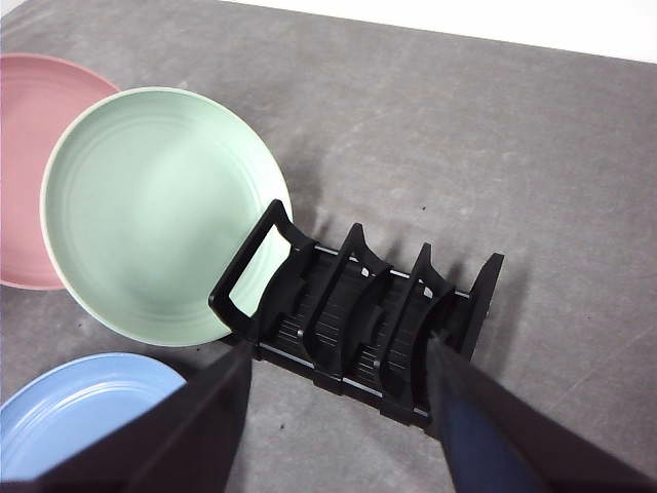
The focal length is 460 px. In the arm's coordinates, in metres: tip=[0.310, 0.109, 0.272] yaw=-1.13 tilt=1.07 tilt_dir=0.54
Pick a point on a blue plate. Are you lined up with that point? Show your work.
Blue plate: pixel (92, 394)
Where the gripper would land, going straight down: below the picture
Gap right in the picture ≈ -0.236 m
Gap up in the picture ≈ 0.090 m
Picture right, in the arm's axes = (cos(yaw), sin(yaw)) = (cos(-1.13), sin(-1.13)) = (0.427, -0.904)
Picture up, in the arm's axes = (-sin(yaw), cos(yaw)) = (0.904, 0.427)
Move = gap right * picture right + gap up * picture up = -0.236 * (0.427, -0.904) + 0.090 * (0.904, 0.427) = (-0.019, 0.252) m
New position = tip + move = (0.310, 0.109) + (-0.019, 0.252) = (0.291, 0.361) m
Length of the move = sqrt((-0.019)^2 + 0.252^2) = 0.253 m
Lined up (within 0.02 m)? 0.253 >= 0.02, so no
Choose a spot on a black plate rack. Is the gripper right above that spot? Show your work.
Black plate rack: pixel (341, 318)
Where the gripper would land, going straight down: below the picture
Gap right in the picture ≈ -0.032 m
Gap up in the picture ≈ 0.142 m
Picture right, in the arm's axes = (cos(yaw), sin(yaw)) = (cos(-1.13), sin(-1.13)) = (0.427, -0.904)
Picture up, in the arm's axes = (-sin(yaw), cos(yaw)) = (0.904, 0.427)
Move = gap right * picture right + gap up * picture up = -0.032 * (0.427, -0.904) + 0.142 * (0.904, 0.427) = (0.115, 0.090) m
New position = tip + move = (0.310, 0.109) + (0.115, 0.090) = (0.425, 0.199) m
Length of the move = sqrt(0.115^2 + 0.090^2) = 0.146 m
Lined up (within 0.02 m)? 0.146 >= 0.02, so no
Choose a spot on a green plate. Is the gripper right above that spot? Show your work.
Green plate: pixel (160, 180)
Where the gripper would land, going straight down: below the picture
Gap right in the picture ≈ -0.163 m
Gap up in the picture ≈ 0.221 m
Picture right, in the arm's axes = (cos(yaw), sin(yaw)) = (cos(-1.13), sin(-1.13)) = (0.427, -0.904)
Picture up, in the arm's axes = (-sin(yaw), cos(yaw)) = (0.904, 0.427)
Move = gap right * picture right + gap up * picture up = -0.163 * (0.427, -0.904) + 0.221 * (0.904, 0.427) = (0.130, 0.242) m
New position = tip + move = (0.310, 0.109) + (0.130, 0.242) = (0.440, 0.351) m
Length of the move = sqrt(0.130^2 + 0.242^2) = 0.275 m
Lined up (within 0.02 m)? 0.275 >= 0.02, so no
